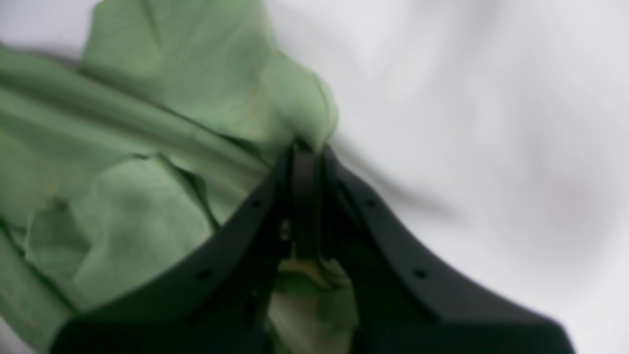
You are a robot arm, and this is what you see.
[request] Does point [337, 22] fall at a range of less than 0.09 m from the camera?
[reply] Nope.
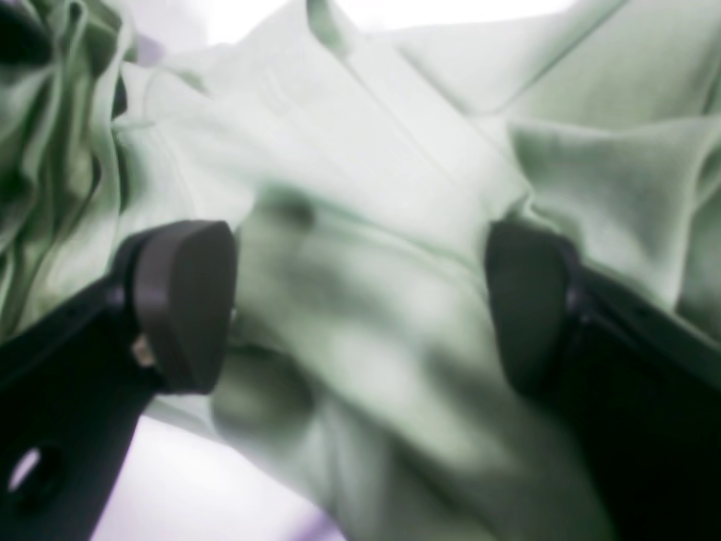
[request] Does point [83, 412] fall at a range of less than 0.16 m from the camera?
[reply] Yep.
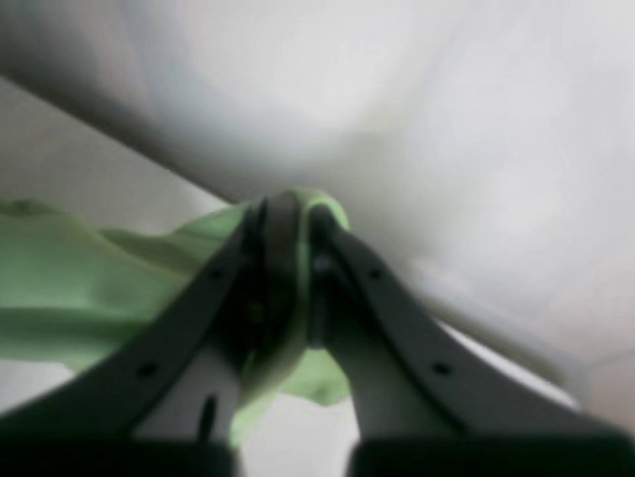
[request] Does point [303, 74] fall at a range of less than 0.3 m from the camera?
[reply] Nope.
